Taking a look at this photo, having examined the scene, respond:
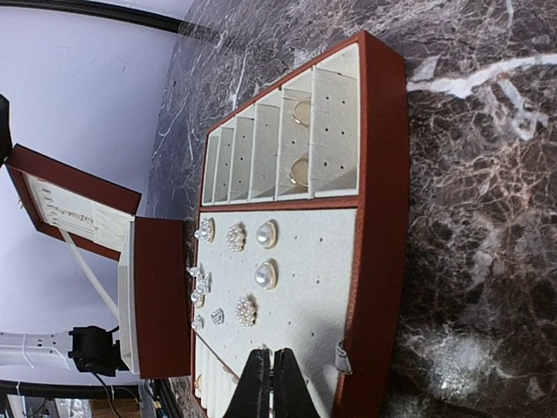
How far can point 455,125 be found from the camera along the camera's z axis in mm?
80

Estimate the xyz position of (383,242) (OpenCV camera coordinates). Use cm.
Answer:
(3.5, 1.0, 8.6)

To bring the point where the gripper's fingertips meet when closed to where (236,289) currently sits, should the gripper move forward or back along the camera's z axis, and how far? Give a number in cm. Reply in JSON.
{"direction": "forward", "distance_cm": 5.5}

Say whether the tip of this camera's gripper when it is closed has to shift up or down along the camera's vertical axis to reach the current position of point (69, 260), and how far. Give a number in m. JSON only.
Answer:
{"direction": "down", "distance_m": 0.073}

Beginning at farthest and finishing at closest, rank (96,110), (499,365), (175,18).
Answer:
(175,18) → (96,110) → (499,365)

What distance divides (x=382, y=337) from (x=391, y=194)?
0.154 ft

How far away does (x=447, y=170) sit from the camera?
8.2 cm

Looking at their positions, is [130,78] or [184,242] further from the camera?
[130,78]

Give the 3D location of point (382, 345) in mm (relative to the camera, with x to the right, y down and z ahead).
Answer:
(37, 45, 88)

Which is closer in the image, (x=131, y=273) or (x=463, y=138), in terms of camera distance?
(x=463, y=138)

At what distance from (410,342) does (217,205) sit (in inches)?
5.35

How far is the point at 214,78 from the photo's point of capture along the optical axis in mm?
297

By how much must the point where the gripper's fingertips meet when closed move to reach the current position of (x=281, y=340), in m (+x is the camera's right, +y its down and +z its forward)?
(0.004, -0.001, 0.017)

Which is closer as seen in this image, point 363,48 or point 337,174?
point 363,48

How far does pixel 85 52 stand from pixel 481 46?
31.67 inches

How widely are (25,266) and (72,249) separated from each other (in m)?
0.295

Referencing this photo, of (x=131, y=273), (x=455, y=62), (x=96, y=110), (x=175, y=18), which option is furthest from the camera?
(x=175, y=18)

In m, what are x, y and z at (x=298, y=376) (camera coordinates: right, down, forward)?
(0.008, 0.046, 0.074)

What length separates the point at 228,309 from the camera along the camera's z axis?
15.4cm

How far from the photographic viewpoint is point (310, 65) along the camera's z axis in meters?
0.111

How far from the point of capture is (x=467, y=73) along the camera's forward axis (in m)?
0.075

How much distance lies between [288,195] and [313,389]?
0.243 feet

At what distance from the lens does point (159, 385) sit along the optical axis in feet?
1.401

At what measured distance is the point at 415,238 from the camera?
0.299 feet

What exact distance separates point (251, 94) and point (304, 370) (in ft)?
0.608

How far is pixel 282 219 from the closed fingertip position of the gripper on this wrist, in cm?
5.5

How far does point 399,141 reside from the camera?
0.092 meters
